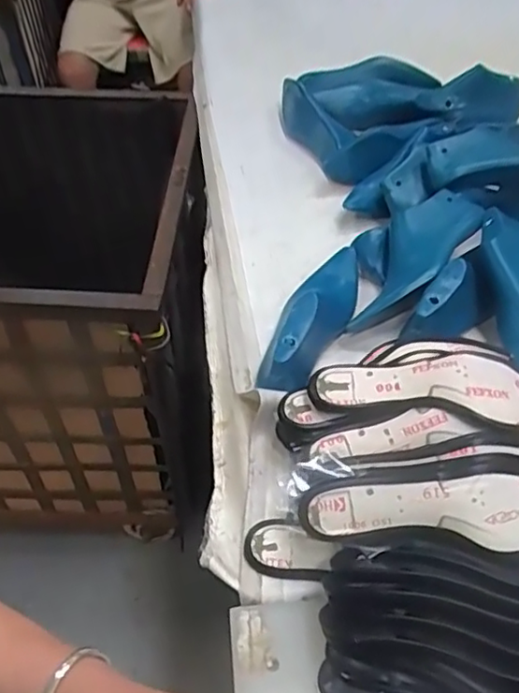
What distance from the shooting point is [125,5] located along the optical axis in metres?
2.10

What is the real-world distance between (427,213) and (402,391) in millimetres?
322

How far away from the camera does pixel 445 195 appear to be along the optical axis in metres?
0.80

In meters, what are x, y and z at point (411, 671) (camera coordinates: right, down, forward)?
(0.112, 0.240, 0.437)

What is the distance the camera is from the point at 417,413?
54.9cm

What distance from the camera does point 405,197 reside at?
2.857ft

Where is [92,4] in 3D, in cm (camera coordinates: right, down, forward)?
(-54.7, -111.5, 207.5)

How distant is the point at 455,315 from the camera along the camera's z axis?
27.71 inches

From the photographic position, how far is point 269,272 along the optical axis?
0.82 meters

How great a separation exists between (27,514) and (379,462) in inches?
38.91

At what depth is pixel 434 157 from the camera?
851mm

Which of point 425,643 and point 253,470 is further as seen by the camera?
point 253,470

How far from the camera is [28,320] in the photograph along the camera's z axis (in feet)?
2.87

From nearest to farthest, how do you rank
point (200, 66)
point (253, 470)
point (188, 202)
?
1. point (253, 470)
2. point (188, 202)
3. point (200, 66)

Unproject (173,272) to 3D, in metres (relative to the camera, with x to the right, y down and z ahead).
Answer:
(-0.138, -0.117, 0.990)

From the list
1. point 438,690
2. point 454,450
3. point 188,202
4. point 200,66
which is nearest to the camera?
point 438,690

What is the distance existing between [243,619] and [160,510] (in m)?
0.79

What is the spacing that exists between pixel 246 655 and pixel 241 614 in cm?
3.2

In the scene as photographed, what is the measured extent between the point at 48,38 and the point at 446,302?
77.76 inches

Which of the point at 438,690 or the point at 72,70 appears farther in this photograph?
the point at 72,70

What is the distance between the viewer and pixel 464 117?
1039mm

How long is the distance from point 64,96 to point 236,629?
1123 millimetres

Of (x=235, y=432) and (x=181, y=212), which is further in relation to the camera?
(x=181, y=212)
